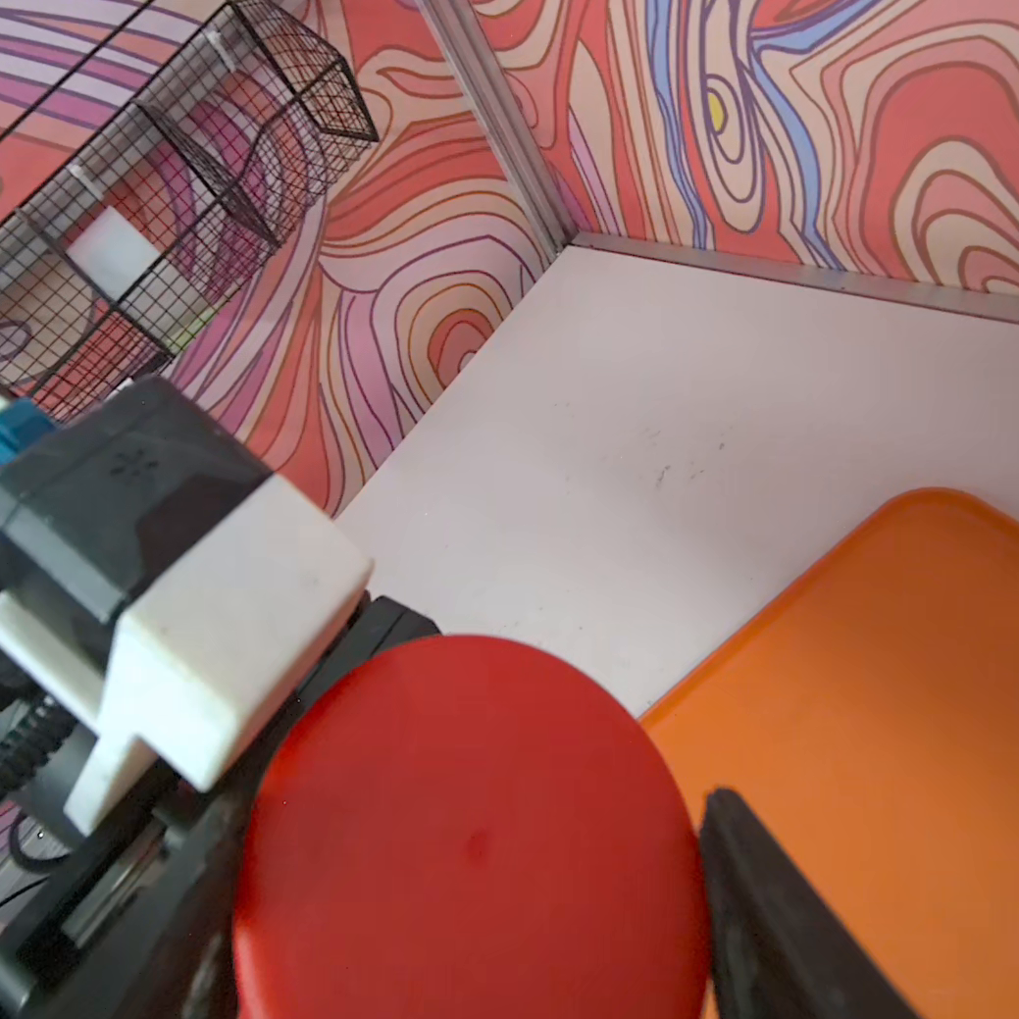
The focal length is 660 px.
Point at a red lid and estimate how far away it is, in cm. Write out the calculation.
Pixel: (469, 893)
Edge pixels: (247, 840), (694, 840)
Span in the image = 694 - 247 = 447 px
Physical span ≈ 5.7 cm
Distance from the camera = focal length · physical span / span in the image = 660 · 5.7 / 447 = 8.4 cm
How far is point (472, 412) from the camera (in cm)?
73.0
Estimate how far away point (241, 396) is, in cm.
71.6
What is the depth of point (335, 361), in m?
0.764
